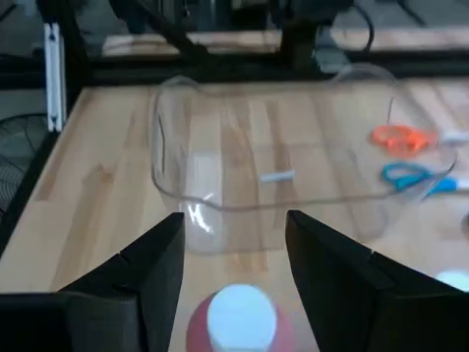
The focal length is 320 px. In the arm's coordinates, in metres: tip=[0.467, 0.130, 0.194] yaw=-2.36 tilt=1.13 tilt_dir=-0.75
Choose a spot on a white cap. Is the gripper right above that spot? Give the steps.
White cap: at (240, 311)
Going straight down, the gripper lands at: (245, 281)
Gap right in the picture ≈ -0.003 m
Gap up in the picture ≈ -0.013 m
Picture right, in the arm's axes = (cos(yaw), sin(yaw)) = (cos(-2.36), sin(-2.36)) = (-0.710, -0.704)
Picture up, in the arm's axes = (-sin(yaw), cos(yaw)) = (0.704, -0.710)
Move = gap right * picture right + gap up * picture up = -0.003 * (-0.710, -0.704) + (-0.013) * (0.704, -0.710) = (-0.007, 0.011) m
Target = tip + move = (0.467, 0.130) + (-0.007, 0.011) = (0.460, 0.141) m
Distance to move = sqrt((-0.007)^2 + 0.011^2) = 0.013 m
Lined up (within 0.02 m)? 0.013 < 0.02, so yes
